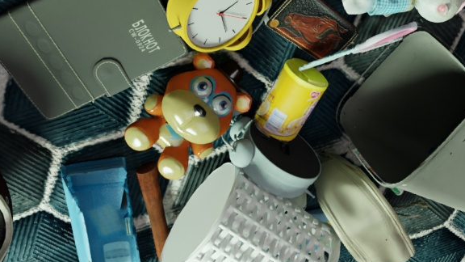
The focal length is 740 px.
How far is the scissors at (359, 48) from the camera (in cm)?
102.4
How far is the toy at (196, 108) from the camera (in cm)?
98.6
